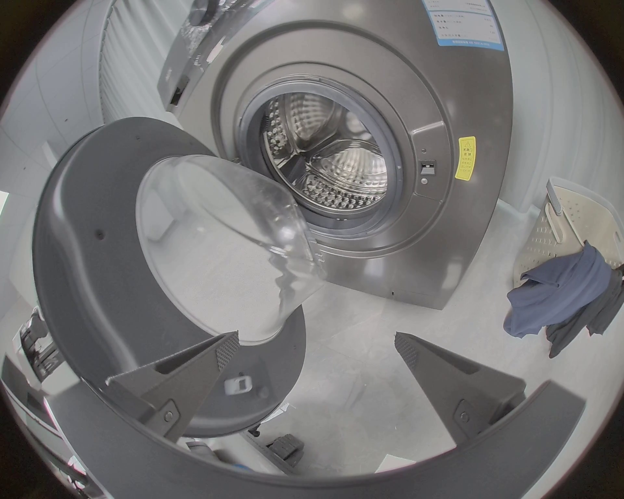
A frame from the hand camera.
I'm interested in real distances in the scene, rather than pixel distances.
Quick check: how far is pixel x=338, y=389 from pixel x=405, y=304?
Answer: Roughly 34.2cm.
Quick check: how far is pixel x=252, y=143 from pixel x=315, y=129?
Answer: Roughly 29.5cm.
Quick check: how far is pixel x=388, y=168 from pixel x=370, y=271?
Answer: Roughly 29.4cm.
Can you tell me whether pixel x=388, y=168 or pixel x=370, y=271 is closer to the camera?
Answer: Pixel x=388, y=168.
Camera distance of pixel x=344, y=358?
Answer: 47.7cm, roughly.
